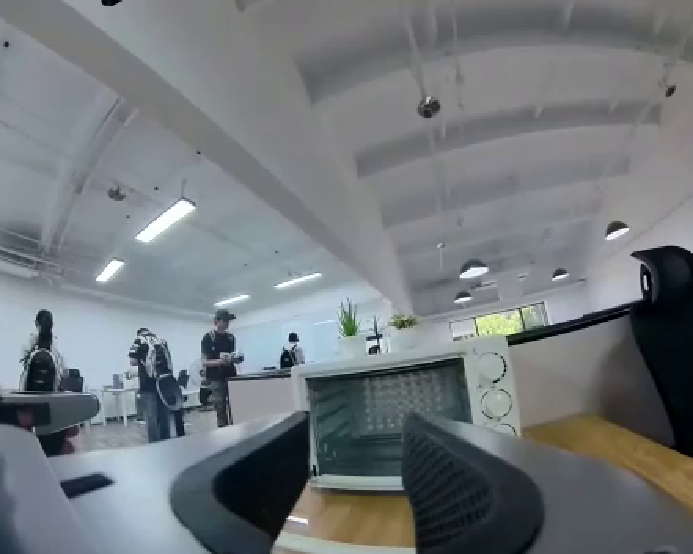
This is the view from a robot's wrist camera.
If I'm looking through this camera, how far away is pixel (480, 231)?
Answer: Along the camera's viewing axis, pixel (480, 231) is 4657 mm out.
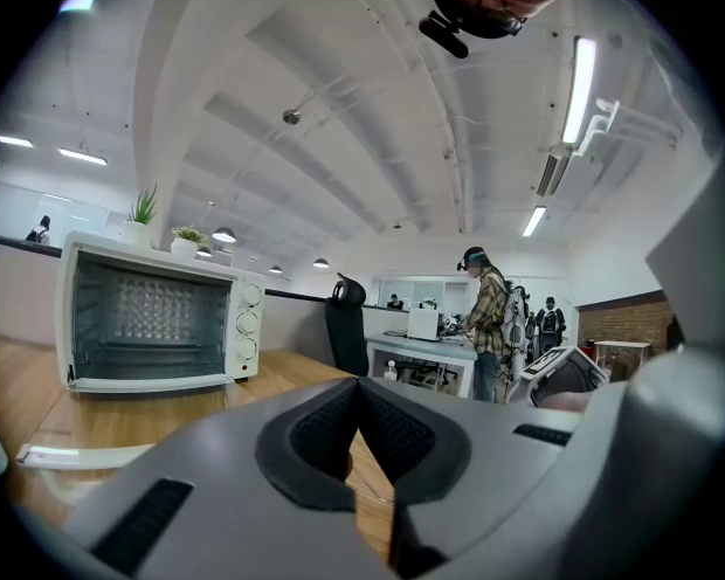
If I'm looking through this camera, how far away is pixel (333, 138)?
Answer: Along the camera's viewing axis, pixel (333, 138) is 2332 mm out.
